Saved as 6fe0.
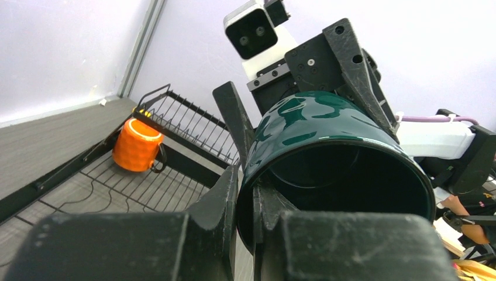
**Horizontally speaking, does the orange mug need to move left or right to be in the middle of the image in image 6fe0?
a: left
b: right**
b: right

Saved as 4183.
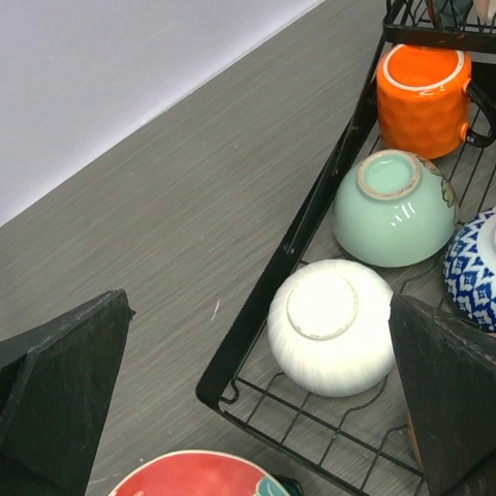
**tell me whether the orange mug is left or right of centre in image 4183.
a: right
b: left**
a: right

